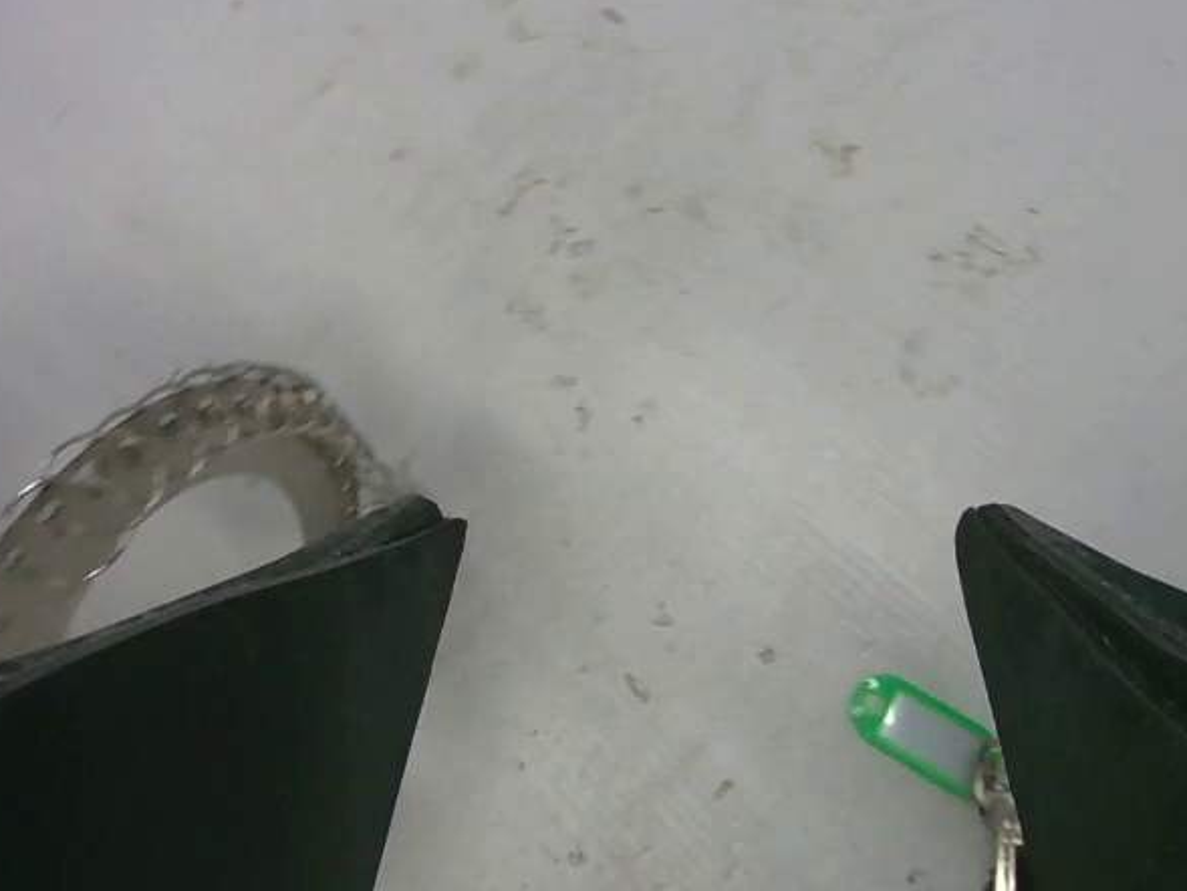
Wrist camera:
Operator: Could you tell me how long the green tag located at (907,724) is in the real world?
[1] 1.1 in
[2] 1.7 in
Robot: [2]
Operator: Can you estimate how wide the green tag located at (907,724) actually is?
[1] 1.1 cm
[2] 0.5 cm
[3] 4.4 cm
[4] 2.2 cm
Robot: [4]
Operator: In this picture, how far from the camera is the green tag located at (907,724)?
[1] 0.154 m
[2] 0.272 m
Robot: [2]
